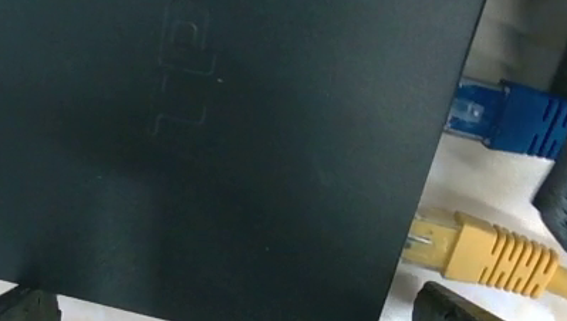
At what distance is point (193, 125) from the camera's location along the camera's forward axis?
0.117 metres

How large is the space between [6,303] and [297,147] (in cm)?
6.6

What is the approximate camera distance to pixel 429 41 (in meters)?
0.112

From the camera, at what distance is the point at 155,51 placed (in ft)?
0.373

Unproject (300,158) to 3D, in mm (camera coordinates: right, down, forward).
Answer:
(3, 0, 118)

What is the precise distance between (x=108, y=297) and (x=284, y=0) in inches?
2.77

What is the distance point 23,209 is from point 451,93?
86 millimetres

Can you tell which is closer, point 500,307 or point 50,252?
point 50,252

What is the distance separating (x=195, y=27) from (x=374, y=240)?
53 millimetres

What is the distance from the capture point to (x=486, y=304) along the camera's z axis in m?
0.154

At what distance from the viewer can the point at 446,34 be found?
0.367 ft

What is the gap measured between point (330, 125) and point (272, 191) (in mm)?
17

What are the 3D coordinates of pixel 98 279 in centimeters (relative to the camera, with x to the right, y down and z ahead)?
(-3.9, 2.5, 12.6)

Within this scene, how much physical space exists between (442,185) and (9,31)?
0.324 ft

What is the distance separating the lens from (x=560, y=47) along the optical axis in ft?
0.451

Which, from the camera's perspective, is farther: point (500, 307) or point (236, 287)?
point (500, 307)

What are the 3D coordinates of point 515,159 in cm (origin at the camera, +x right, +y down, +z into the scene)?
(5.2, 0.0, 14.4)

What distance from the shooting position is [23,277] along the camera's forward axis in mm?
127

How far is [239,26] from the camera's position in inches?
4.42

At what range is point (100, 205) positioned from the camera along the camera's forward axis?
12.1 centimetres
